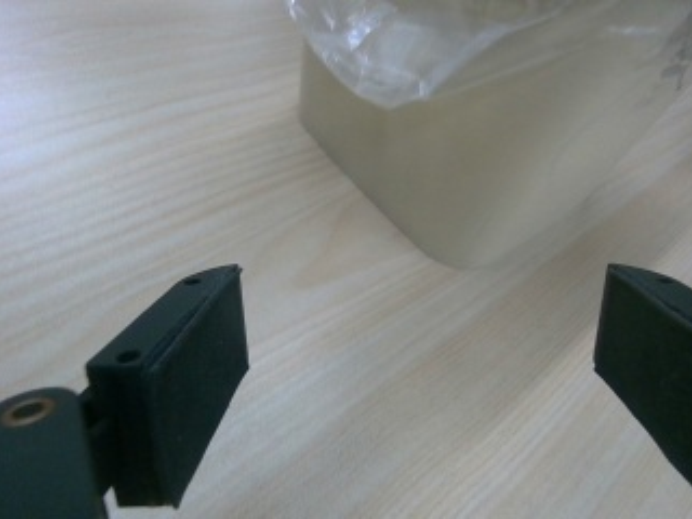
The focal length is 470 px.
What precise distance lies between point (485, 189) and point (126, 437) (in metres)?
0.15

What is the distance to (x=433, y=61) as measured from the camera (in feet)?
0.48

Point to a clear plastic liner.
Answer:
(437, 44)

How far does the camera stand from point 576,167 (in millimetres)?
188

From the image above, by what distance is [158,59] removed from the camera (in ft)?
0.87

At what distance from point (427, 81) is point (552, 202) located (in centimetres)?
9.9

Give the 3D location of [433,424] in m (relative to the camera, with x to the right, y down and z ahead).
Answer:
(0.032, 0.061, 0.170)

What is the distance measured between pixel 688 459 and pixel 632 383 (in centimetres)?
1.6

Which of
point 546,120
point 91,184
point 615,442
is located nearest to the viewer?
point 546,120

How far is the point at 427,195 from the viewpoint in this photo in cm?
19.8

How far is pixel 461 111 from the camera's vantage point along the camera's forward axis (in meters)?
0.16

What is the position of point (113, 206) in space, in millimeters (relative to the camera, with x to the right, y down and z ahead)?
(-95, -22, 202)

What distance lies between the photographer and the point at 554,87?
0.14 m

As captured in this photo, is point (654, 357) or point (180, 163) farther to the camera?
point (180, 163)

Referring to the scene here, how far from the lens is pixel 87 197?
0.20 metres

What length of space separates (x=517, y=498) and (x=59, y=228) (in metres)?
0.20

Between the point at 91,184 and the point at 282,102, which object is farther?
the point at 282,102

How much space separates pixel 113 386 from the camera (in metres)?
0.07
